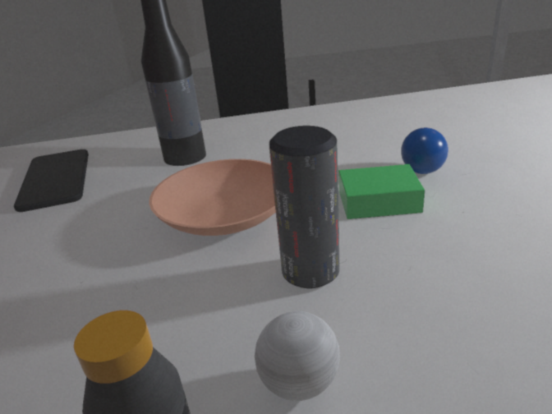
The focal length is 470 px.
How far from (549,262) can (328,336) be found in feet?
0.799

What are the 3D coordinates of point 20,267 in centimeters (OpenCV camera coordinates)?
(-25.1, 5.9, 47.9)

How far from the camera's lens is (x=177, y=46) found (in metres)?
0.588

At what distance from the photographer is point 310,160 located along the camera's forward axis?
1.126ft

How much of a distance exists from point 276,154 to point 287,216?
0.053 metres

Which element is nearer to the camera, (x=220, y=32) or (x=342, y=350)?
(x=342, y=350)

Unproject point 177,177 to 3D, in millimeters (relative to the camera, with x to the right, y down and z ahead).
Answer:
(-114, -35, 557)

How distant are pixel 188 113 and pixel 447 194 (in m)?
0.342

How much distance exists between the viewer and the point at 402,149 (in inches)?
22.06

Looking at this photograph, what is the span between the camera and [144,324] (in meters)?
0.211

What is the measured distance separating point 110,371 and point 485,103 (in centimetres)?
75.0

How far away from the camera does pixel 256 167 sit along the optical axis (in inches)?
22.35

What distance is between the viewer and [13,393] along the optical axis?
34.5 centimetres

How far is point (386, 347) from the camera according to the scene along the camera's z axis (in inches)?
13.64

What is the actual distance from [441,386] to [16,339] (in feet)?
1.085

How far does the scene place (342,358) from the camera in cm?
34.1

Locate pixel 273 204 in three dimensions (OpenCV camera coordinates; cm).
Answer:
(-0.3, -0.2, 51.8)

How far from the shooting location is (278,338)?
11.54 inches

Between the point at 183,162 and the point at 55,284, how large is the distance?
9.95 inches
